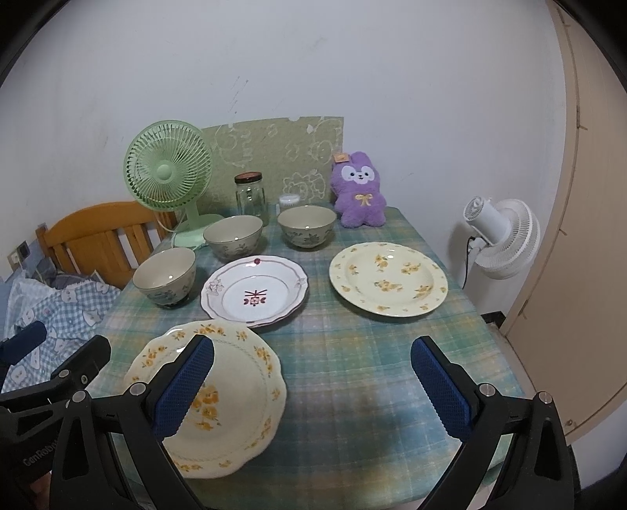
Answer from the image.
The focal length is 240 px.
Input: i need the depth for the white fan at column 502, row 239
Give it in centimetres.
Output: Around 57.9 centimetres
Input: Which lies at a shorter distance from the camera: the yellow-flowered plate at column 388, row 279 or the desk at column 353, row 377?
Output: The desk
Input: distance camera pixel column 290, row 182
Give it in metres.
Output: Around 0.687 metres
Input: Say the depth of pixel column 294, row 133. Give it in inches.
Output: Around 23.7 inches
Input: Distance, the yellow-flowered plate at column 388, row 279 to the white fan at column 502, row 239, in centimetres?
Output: Around 49.3 centimetres
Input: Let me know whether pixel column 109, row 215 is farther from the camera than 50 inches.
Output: No
